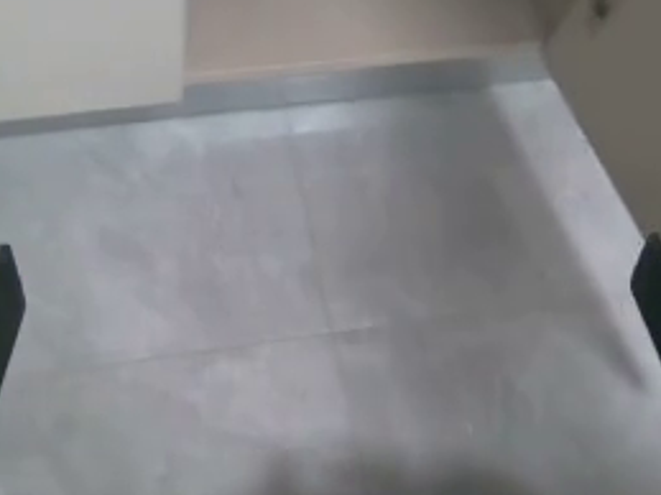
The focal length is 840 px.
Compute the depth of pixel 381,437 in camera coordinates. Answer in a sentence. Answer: Pixel 381,437 appears at a camera distance of 82.9 centimetres.
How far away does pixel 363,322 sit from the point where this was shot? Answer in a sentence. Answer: Relative to the camera, pixel 363,322 sits at a depth of 87.5 centimetres.
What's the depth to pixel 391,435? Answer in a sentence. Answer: Pixel 391,435 is at a depth of 83.2 centimetres.
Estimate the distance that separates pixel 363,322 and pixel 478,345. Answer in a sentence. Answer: The segment joining pixel 363,322 and pixel 478,345 has a length of 12.5 centimetres.
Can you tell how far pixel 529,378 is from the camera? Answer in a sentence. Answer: Measured from the camera, pixel 529,378 is 88.4 centimetres away.
